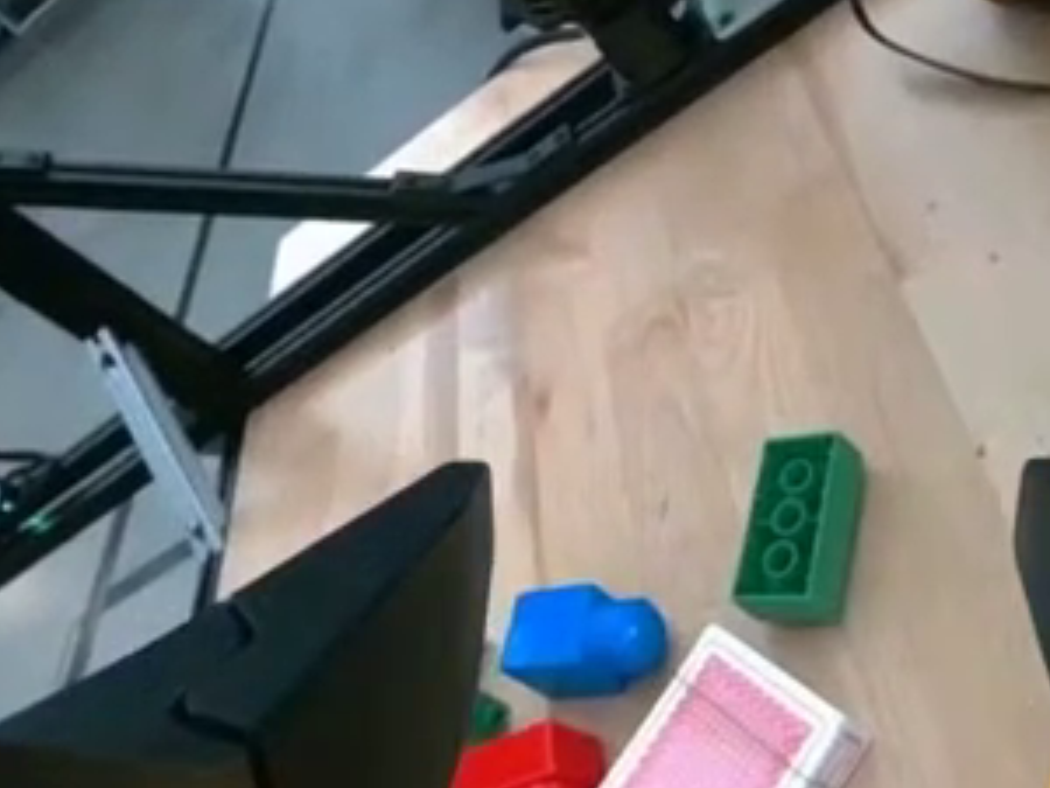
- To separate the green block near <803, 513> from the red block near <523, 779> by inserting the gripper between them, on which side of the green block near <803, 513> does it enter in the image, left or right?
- Left
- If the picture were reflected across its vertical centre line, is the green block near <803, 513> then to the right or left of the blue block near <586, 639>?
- Left
